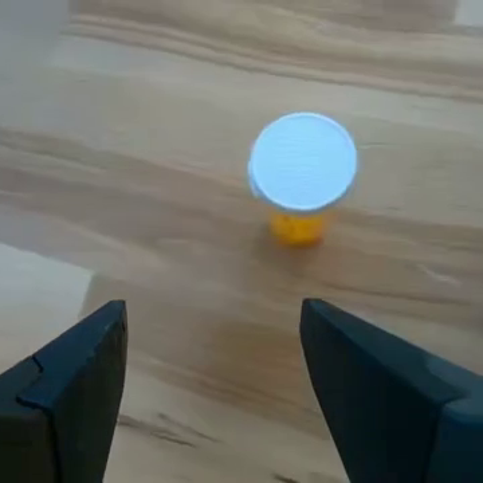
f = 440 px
Can you estimate how wide the white cap at (303, 149) actually is? Report lengths in centimetres. Number only.
2.7
